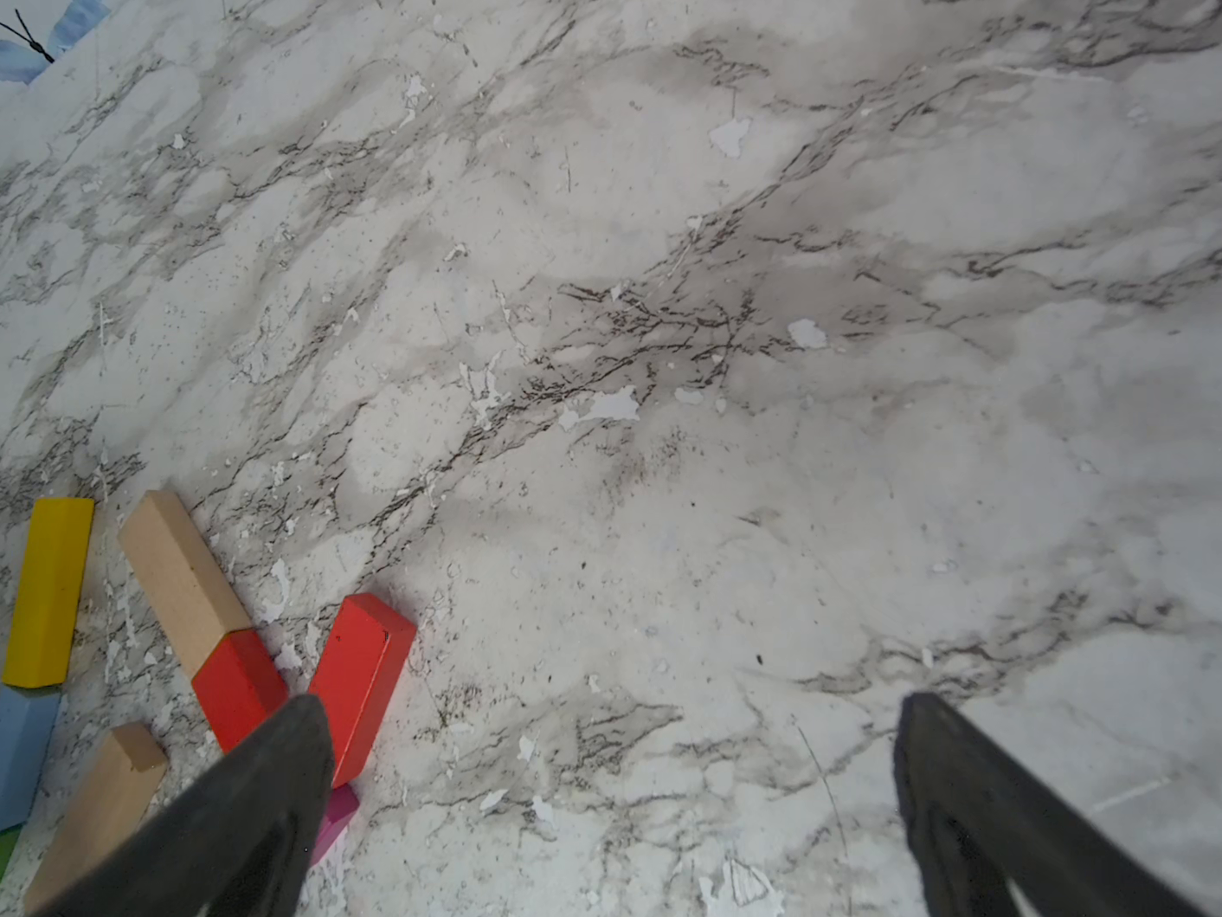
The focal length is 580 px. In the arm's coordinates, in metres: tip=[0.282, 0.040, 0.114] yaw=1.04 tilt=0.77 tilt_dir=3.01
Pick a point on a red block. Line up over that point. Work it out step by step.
Red block: at (370, 637)
Spot straight below the gripper: (715, 639)
Gap right in the picture ~ -0.131 m
Gap up in the picture ~ -0.005 m
Picture right, in the arm's axes = (cos(yaw), sin(yaw)) = (cos(1.04), sin(1.04)) = (0.506, 0.862)
Picture up, in the arm's axes = (-sin(yaw), cos(yaw)) = (-0.862, 0.506)
Move = gap right * picture right + gap up * picture up = -0.131 * (0.506, 0.862) + (-0.005) * (-0.862, 0.506) = (-0.062, -0.115) m
New position = tip + move = (0.282, 0.040) + (-0.062, -0.115) = (0.220, -0.075) m
Length of the move = sqrt((-0.062)**2 + (-0.115)**2) = 0.131 m
Lined up before the move (within 0.02 m)? 0.131 >= 0.02, so no
